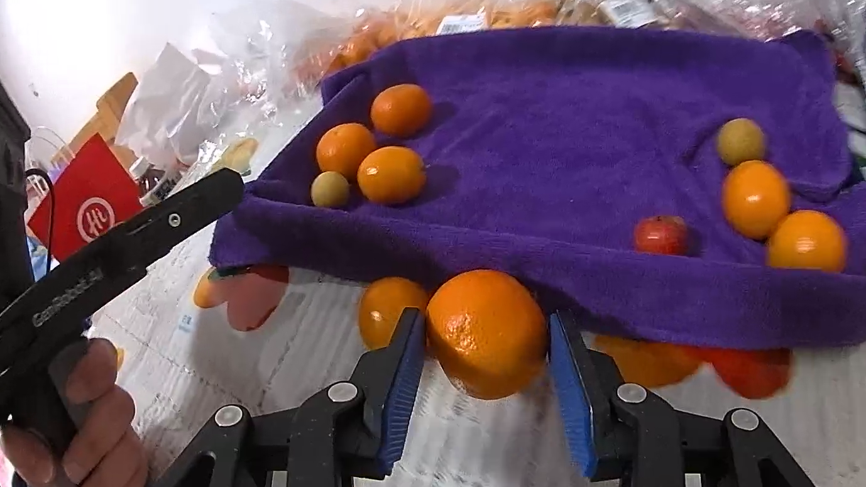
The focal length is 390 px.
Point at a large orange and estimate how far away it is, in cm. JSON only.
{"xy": [487, 332], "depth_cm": 10.8}
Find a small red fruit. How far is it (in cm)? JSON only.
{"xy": [660, 235], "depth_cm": 13.7}
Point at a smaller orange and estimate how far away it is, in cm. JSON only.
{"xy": [387, 309], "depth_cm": 13.9}
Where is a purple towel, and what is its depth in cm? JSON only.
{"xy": [568, 146], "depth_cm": 21.5}
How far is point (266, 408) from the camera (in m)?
0.143
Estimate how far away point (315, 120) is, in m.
0.246
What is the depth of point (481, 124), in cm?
24.7
